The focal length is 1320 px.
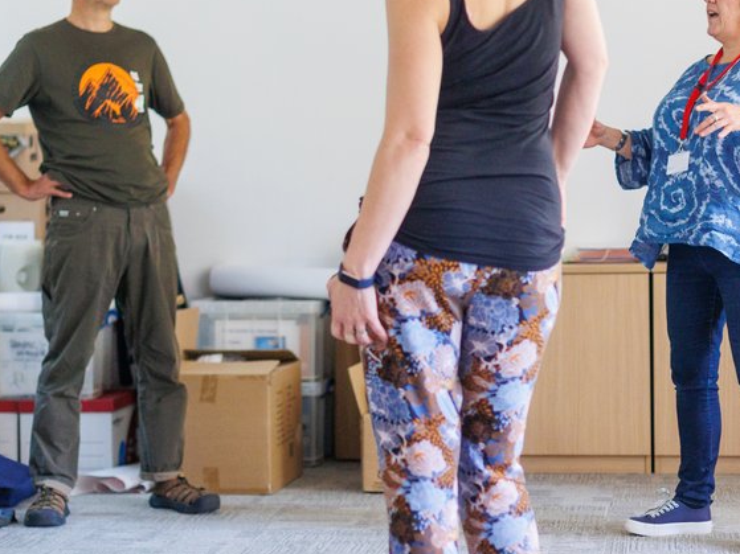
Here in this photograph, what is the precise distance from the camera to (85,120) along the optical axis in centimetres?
366

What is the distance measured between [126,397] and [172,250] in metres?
0.77

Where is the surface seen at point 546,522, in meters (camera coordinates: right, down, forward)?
(0.47, 0.65, 3.55)

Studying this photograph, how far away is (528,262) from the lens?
5.79 feet

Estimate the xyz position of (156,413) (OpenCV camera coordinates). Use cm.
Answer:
(-61, 39, 377)

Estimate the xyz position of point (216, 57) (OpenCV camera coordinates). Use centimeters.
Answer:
(-58, -83, 498)

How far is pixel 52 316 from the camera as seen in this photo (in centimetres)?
369

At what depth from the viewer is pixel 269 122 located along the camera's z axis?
4.96 m

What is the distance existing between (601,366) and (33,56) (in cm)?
202

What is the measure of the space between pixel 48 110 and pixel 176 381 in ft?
2.80

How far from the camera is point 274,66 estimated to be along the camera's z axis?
495 cm

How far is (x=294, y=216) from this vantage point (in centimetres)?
496

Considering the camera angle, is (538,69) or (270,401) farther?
(270,401)

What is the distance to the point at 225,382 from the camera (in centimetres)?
405

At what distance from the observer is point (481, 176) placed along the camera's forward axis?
5.74 ft

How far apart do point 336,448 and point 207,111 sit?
54.0 inches

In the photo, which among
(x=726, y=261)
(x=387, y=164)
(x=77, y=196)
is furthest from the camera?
(x=77, y=196)

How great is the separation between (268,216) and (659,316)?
1536 mm

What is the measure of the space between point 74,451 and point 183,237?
1490 millimetres

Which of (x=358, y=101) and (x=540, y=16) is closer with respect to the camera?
(x=540, y=16)

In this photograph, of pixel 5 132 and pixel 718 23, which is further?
pixel 5 132

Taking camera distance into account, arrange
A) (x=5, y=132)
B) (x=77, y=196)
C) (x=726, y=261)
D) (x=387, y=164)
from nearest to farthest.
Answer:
(x=387, y=164) < (x=726, y=261) < (x=77, y=196) < (x=5, y=132)

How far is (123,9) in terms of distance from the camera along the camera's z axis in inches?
197
